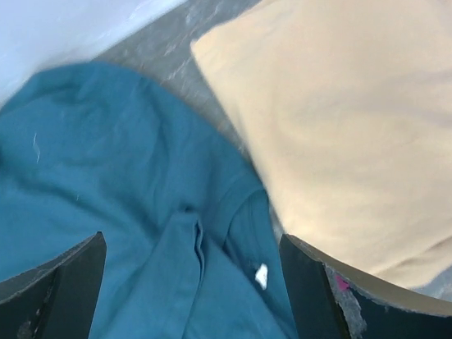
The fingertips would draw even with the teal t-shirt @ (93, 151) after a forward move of 7.3 in.
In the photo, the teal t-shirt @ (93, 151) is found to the left of the gripper.
